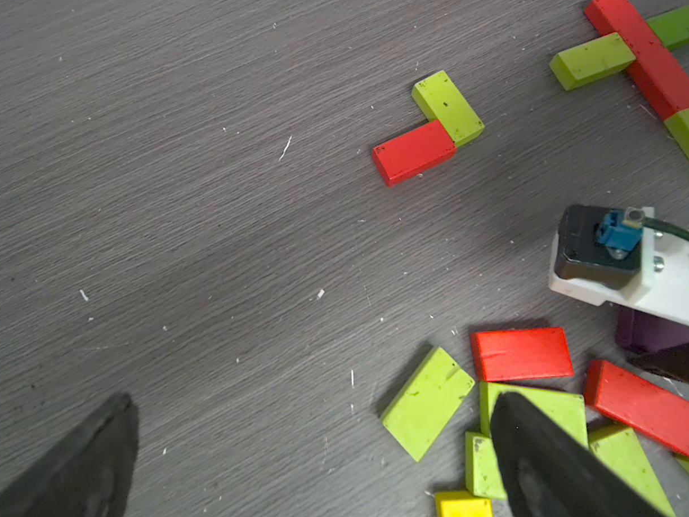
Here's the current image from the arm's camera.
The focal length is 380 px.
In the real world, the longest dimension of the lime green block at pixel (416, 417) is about 2 inches.
